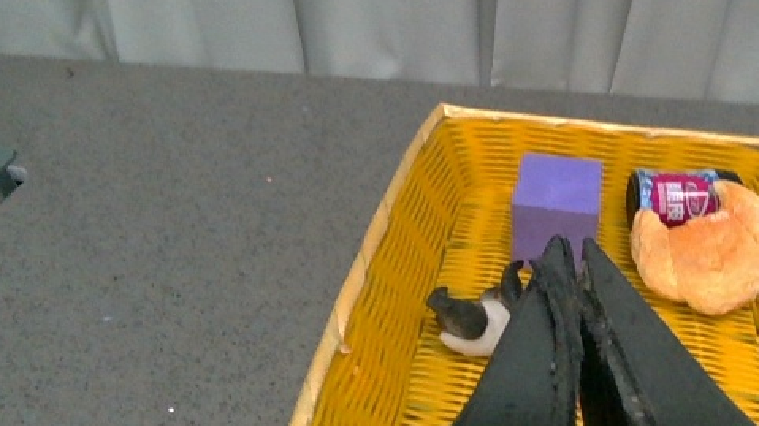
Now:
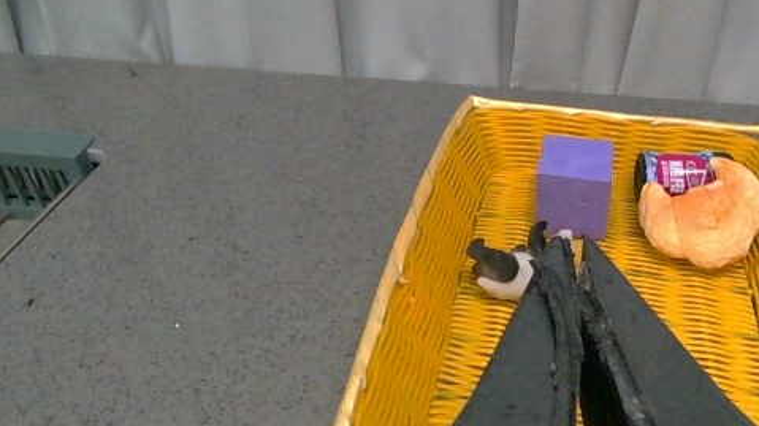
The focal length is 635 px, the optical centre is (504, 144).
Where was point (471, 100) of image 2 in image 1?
[441, 109]
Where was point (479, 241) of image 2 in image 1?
[441, 290]
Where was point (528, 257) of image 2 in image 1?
[500, 306]
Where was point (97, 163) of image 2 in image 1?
[19, 183]
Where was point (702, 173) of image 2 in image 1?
[704, 196]
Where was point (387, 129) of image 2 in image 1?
[351, 137]
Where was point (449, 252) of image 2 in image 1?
[409, 297]
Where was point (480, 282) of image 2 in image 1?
[443, 339]
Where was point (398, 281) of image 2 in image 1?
[338, 351]
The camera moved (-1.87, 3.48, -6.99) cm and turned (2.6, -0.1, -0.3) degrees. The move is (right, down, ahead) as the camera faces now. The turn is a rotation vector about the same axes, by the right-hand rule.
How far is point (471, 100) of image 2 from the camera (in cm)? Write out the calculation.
Match in image 1: (441, 109)
Lens distortion: small
Corrected for the turn = (441, 109) rotated by (-2.6, 0.1, 0.3) degrees = (442, 138)
Parallax in y = 138 − 100 = 38 px
Pixels from centre = 138 − 144 = -6 px
Depth = (focal length × move down − pixels from centre × move ahead) / parallax = (635 × 3.48 − (-6) × (-6.99)) / 38 = (2209.8 − 41.94) / 38 = 2167.86 / 38 = 57.0 cm
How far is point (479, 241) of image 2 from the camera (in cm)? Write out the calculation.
Match in image 1: (441, 290)
Lens distortion: small
Corrected for the turn = (441, 290) rotated by (-2.6, 0.1, 0.3) degrees = (441, 320)
Parallax in y = 320 − 241 = 79 px
Pixels from centre = 320 − 144 = 176 px
Depth = (focal length × move down − pixels from centre × move ahead) / parallax = (635 × 3.48 − 176 × (-6.99)) / 79 = (2209.8 − (-1230.24)) / 79 = 3440.04 / 79 = 43.5 cm
